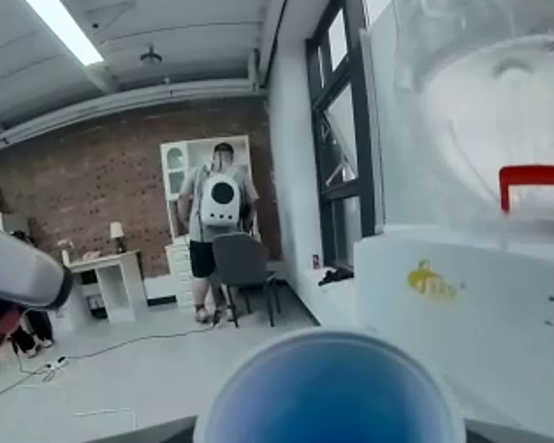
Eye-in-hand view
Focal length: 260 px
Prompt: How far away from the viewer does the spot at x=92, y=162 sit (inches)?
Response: Its depth is about 125.2 inches.

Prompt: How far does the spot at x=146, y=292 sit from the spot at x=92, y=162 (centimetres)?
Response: The distance is about 177.2 centimetres.

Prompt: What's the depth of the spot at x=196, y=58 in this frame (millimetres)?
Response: I'd say 3022 millimetres.

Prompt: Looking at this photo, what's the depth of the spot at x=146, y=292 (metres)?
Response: Close to 3.211 metres.

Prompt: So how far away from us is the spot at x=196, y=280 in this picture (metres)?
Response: It's roughly 2.344 metres from the lens.

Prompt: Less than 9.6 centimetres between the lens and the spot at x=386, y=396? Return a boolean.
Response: true

